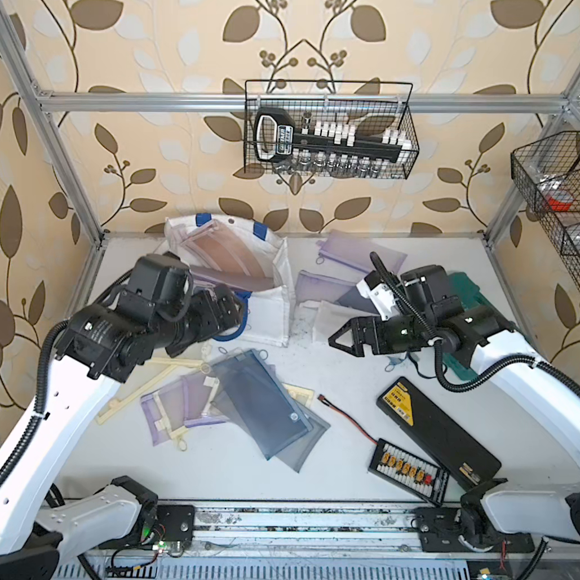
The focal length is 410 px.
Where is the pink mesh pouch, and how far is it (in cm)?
(212, 238), 96.6 cm
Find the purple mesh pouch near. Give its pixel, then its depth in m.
(310, 285), 1.135 m
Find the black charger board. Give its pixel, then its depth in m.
(427, 479), 0.795 m
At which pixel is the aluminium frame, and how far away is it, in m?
(569, 115), 0.928 m
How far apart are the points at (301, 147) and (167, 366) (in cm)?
57.6
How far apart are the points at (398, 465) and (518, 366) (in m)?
0.402
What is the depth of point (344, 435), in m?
0.868
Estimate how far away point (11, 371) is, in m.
0.884
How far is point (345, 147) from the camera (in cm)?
84.3
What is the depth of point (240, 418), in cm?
85.6
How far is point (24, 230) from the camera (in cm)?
92.3
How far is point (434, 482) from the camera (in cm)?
79.3
